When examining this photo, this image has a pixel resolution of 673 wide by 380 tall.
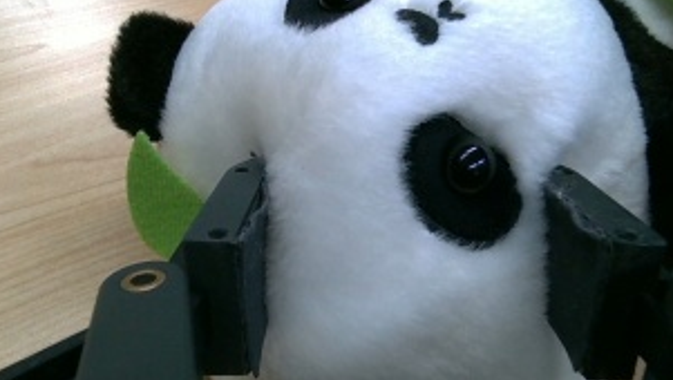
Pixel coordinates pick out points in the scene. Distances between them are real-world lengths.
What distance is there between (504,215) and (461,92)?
2.6cm

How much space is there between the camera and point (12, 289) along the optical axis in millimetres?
142

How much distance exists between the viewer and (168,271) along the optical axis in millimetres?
71

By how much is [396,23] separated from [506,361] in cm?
6.9

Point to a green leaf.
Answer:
[159,197]

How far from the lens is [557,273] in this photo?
0.081m

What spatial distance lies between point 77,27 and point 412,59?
0.176m

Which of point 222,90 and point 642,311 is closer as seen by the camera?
point 642,311

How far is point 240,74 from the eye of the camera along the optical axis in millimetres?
111

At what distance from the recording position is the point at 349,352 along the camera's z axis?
91 millimetres

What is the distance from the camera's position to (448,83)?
95 millimetres

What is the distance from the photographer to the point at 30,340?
0.135 meters

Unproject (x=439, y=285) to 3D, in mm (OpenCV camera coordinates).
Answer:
(19, 18, 91)

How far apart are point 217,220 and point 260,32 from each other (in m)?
0.052

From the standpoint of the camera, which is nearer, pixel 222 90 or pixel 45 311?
pixel 222 90

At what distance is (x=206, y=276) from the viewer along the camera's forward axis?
7.2 centimetres

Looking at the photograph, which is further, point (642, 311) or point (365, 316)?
point (365, 316)

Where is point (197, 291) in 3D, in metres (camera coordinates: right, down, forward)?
(-0.020, 0.015, 0.072)
